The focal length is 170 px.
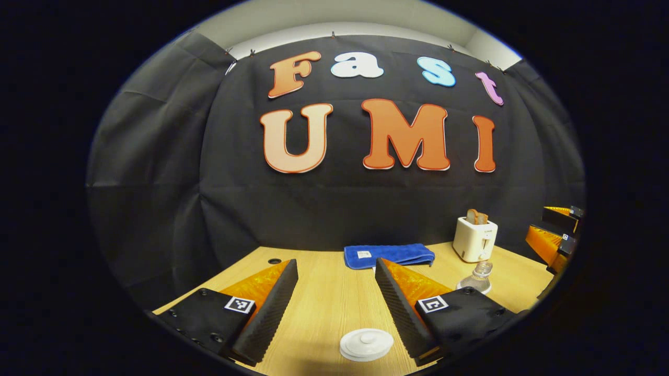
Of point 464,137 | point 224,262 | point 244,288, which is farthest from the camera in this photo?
point 224,262

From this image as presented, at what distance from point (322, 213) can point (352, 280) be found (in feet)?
1.056

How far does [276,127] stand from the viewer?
0.628m

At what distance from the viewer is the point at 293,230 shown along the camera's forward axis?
0.694 metres

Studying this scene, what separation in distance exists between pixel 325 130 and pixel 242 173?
0.412 meters

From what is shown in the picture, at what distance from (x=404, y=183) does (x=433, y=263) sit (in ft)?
1.227

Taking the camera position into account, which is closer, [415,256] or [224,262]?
[415,256]

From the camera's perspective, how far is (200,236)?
1.873ft

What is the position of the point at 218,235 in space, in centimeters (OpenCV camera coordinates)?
(-56.4, 24.2, 64.6)

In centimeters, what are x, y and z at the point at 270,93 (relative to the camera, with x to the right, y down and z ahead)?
(-29.6, -51.7, 60.8)

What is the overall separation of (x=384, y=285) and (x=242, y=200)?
710mm

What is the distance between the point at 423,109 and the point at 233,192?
35.94 inches

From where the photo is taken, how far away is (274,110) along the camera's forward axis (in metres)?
0.622

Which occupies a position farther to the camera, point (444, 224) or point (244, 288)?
point (444, 224)

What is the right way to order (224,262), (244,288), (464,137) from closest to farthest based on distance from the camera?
(244,288) < (464,137) < (224,262)

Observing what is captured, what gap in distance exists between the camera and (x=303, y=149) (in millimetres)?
639

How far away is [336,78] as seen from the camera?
1.901 feet

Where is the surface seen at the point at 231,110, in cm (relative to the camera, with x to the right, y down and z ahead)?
(-49.2, -44.2, 59.7)

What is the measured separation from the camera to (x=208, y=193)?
0.609 metres

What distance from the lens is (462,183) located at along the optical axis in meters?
0.553

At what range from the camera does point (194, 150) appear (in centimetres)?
53.0

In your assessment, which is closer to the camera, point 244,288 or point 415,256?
point 244,288

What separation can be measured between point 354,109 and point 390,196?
420 millimetres
